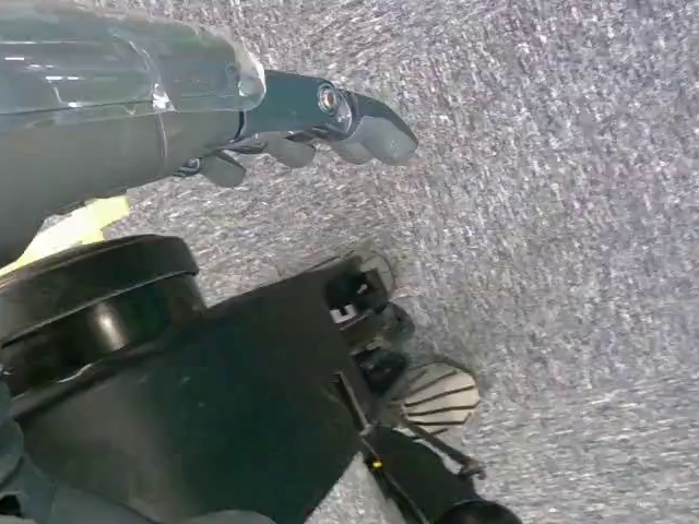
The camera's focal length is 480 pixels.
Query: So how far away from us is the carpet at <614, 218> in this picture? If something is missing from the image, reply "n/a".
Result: 44.1 centimetres
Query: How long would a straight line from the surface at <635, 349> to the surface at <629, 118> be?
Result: 20.5 centimetres
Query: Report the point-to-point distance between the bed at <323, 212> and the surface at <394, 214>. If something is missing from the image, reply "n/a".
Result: n/a
